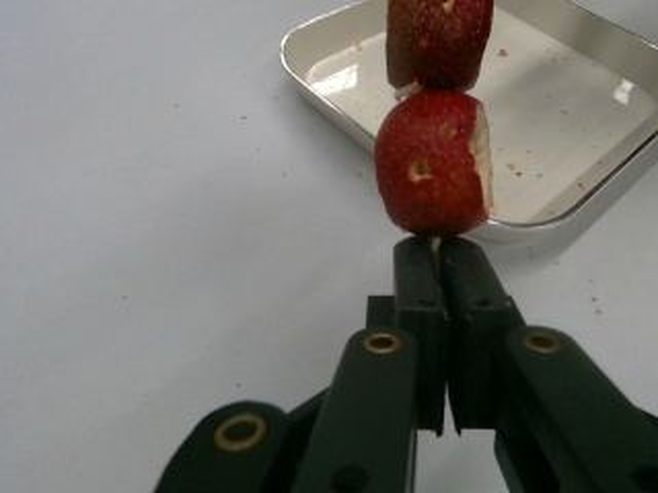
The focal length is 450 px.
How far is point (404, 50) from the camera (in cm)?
9.1
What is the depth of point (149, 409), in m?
0.128
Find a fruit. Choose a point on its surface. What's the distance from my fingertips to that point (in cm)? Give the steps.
Where the fingertips would meet: pixel (425, 276), depth ≈ 11.4 cm
Fruit: pixel (432, 165), depth ≈ 8.7 cm
Ahead = object depth − fingertip depth = 8.7 − 11.4 = -2.7 cm
Right of the fingertips ≈ -0.1 cm
Down from the fingertips ≈ -2.3 cm
Distance = √(ahead² + right² + down²) = √((-2.7)² + (-0.1)² + (-2.3)²) = 3.5 cm
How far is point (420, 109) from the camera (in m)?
0.088
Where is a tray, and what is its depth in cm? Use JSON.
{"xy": [585, 91], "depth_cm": 21.8}
